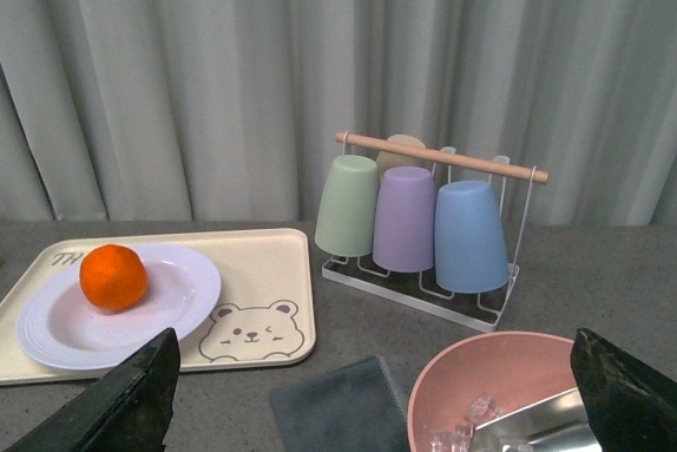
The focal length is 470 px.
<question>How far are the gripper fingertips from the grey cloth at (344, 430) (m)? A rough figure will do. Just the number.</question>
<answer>0.35</answer>
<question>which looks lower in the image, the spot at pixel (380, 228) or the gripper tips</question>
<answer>the gripper tips</answer>
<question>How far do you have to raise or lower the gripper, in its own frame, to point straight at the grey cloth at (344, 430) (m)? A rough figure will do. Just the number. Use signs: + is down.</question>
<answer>0.29</answer>
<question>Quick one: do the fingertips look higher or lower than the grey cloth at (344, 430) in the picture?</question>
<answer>higher</answer>
